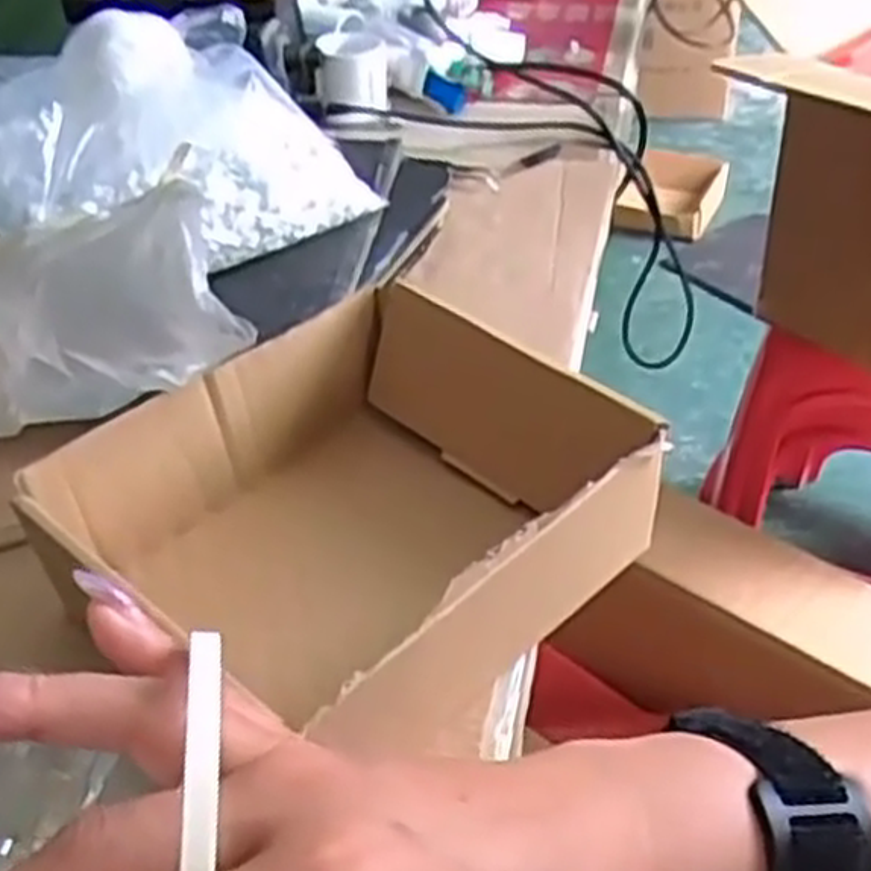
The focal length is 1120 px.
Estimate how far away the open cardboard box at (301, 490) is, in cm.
48.5
